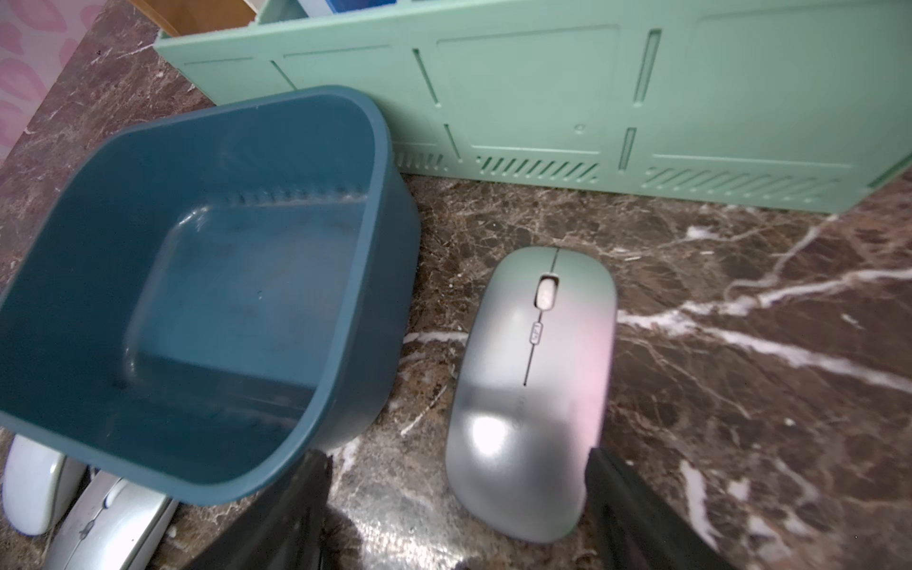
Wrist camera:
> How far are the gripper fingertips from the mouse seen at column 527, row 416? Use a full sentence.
Measured from the fingertips, the mouse seen at column 527, row 416 is 0.037 m away.
